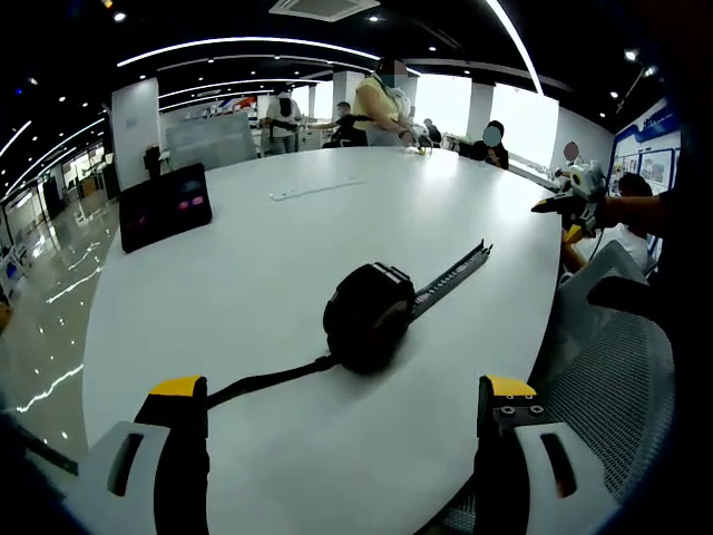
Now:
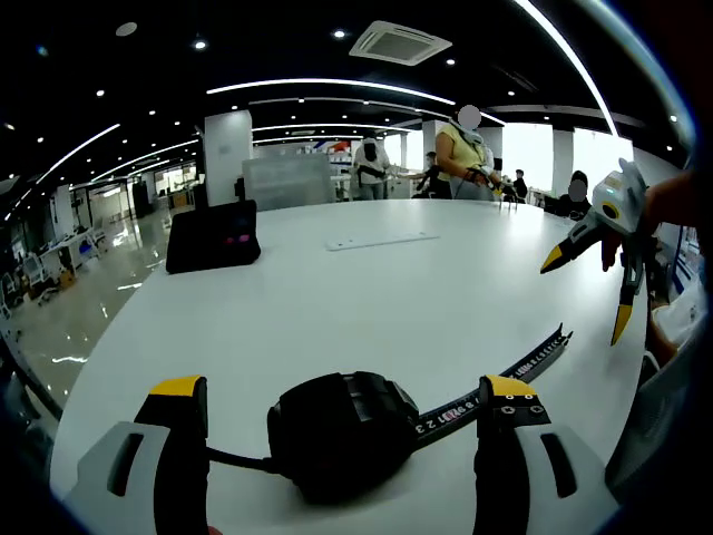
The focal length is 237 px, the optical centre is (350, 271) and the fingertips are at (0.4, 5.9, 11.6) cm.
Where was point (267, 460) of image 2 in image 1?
[320, 361]
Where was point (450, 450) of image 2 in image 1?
[431, 321]
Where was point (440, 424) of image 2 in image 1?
[417, 304]
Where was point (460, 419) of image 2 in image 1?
[429, 300]
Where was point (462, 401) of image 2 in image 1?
[427, 289]
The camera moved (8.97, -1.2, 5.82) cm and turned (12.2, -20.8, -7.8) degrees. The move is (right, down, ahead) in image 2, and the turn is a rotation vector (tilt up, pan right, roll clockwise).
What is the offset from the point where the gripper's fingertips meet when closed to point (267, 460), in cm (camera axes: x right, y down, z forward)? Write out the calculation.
Match in image 1: (320, 361)
Lens distortion: too large to triangulate
Depth by eye ≈ 12.2 cm
Right of the camera ≈ -6.0 cm
Down from the camera ≈ 13.7 cm
Offset = (right, down, depth) - fingertips = (-6.0, 13.7, 12.2) - (0.4, 5.9, 11.6) = (-6.4, 7.8, 0.6) cm
Between the fingers? no
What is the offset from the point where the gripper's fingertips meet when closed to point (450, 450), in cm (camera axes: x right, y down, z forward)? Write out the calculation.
Match in image 1: (431, 321)
Lens distortion: too large to triangulate
Depth by eye ≈ 13.1 cm
Right of the camera ≈ 7.7 cm
Down from the camera ≈ 13.8 cm
Offset = (right, down, depth) - fingertips = (7.7, 13.8, 13.1) - (0.4, 5.9, 11.6) = (7.3, 7.9, 1.5) cm
Between the fingers? no
